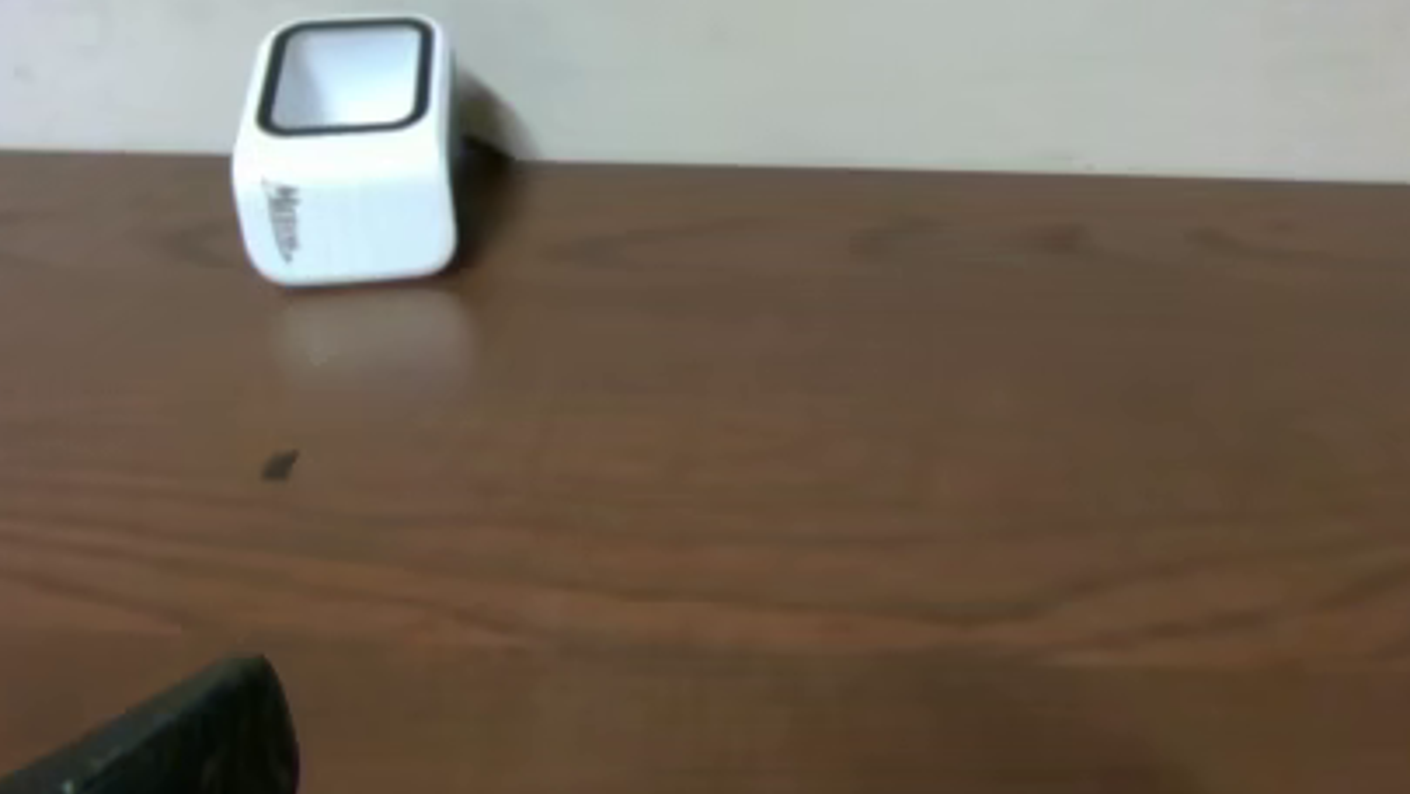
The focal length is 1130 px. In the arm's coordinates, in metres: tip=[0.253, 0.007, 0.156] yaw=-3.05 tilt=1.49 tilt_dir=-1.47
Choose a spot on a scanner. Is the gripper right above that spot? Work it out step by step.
Scanner: at (349, 151)
Going straight down, the gripper lands: below the image
Gap right in the image ~ -0.203 m
Gap up in the image ~ 0.366 m
Image right, in the arm's axes = (cos(yaw), sin(yaw)) = (cos(-3.05), sin(-3.05)) = (-0.996, -0.091)
Image up, in the arm's axes = (-sin(yaw), cos(yaw)) = (0.091, -0.996)
Move = gap right * image right + gap up * image up = -0.203 * (-0.996, -0.091) + 0.366 * (0.091, -0.996) = (0.235, -0.346) m
Target = tip + move = (0.253, 0.007) + (0.235, -0.346) = (0.488, -0.339) m
Distance to move = sqrt(0.235**2 + (-0.346)**2) = 0.418 m
Lined up (within 0.02 m)? 0.418 >= 0.02, so no
